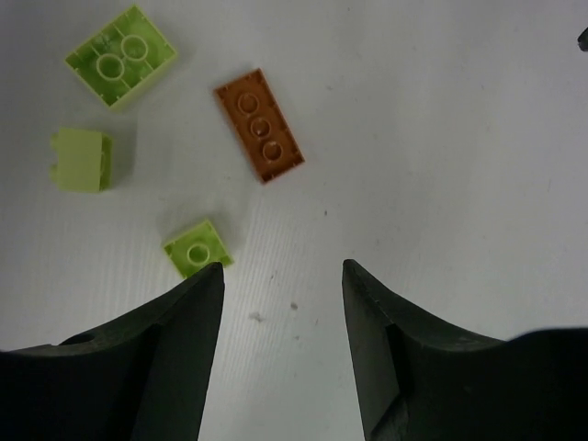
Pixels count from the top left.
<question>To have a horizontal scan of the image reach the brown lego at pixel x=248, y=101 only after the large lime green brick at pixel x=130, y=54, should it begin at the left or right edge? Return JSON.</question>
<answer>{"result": "left"}</answer>
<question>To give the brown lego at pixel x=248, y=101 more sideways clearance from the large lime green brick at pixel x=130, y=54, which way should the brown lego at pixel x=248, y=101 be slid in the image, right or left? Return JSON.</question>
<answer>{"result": "right"}</answer>
